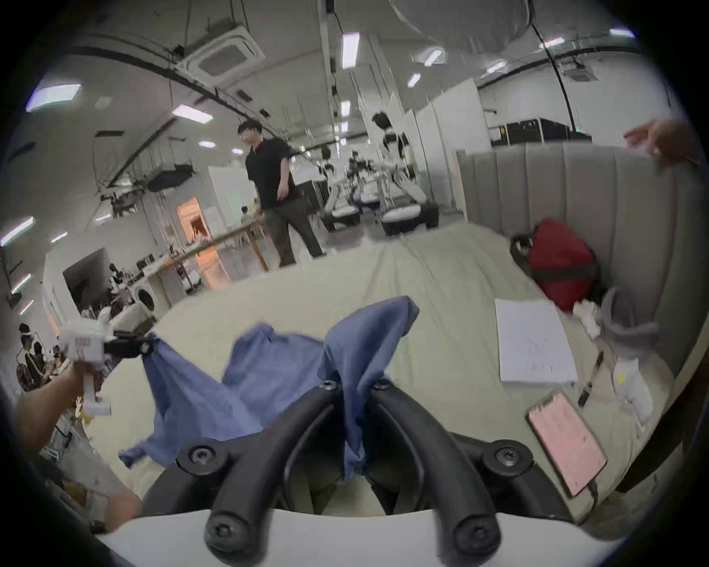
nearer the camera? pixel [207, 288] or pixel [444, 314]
pixel [444, 314]

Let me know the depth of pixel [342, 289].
roughly 27.4 inches

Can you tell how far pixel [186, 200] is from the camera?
roughly 216.1 inches

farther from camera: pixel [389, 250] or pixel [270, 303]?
pixel [389, 250]

